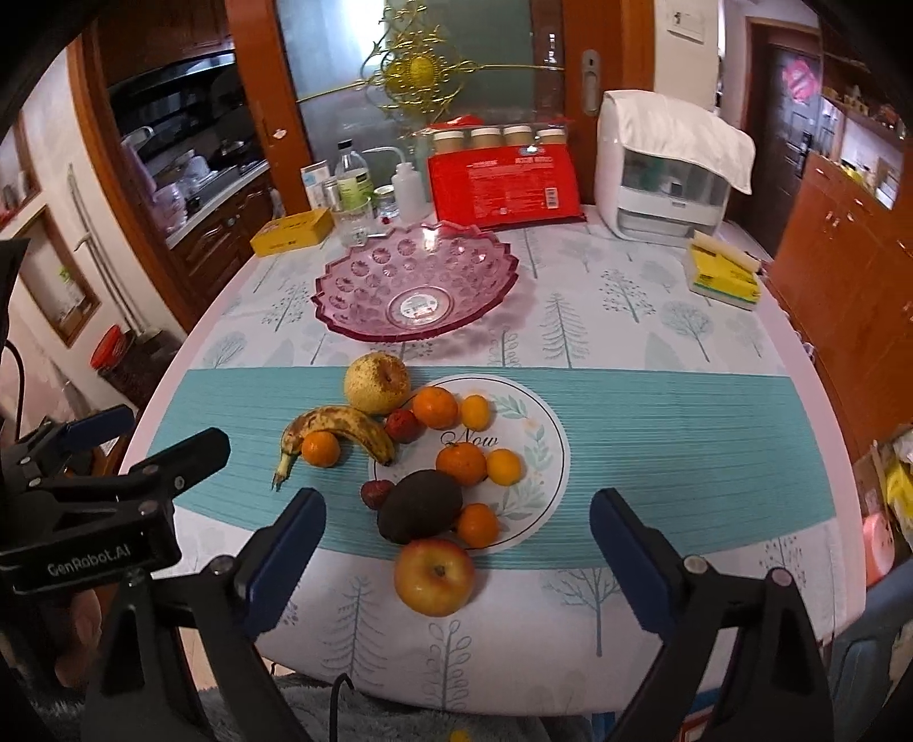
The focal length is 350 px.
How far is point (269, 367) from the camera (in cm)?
45.4
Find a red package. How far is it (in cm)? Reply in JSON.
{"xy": [505, 186], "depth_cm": 54.8}
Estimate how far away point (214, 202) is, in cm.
116.4
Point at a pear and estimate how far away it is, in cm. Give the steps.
Position in the image: (377, 383)
Endpoints: (348, 401), (406, 366)
Size in pixels = sqrt((406 - 348)**2 + (401 - 366)**2) = 68 px
True size ~ 7.1 cm
Depth = focal length * true size / size in pixels = 350 * 7.1 / 68 = 36.5 cm
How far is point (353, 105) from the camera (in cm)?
56.9
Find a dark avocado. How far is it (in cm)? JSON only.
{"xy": [420, 505], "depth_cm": 27.2}
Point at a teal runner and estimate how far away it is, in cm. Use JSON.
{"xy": [685, 451], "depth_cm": 32.0}
